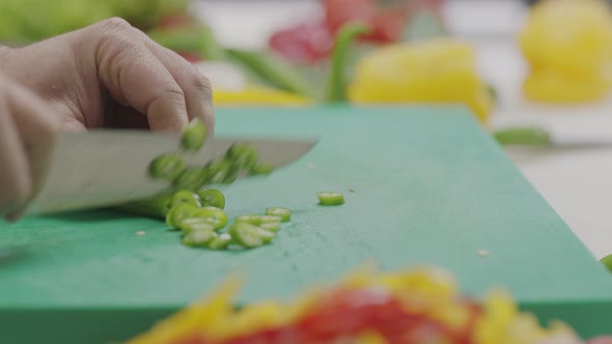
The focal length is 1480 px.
### Between the knife at (130, 163) and the green chili pepper at (272, 70), what's closest to the camera?
the knife

### Before I do anything, I need to know how wide the knife at (130, 163) is.
0.04 m

### In the real world, how long is the yellow bell pepper at (422, 76)?
0.12 m

### Quick one: depth of the yellow bell pepper at (422, 76)?
1.31 m

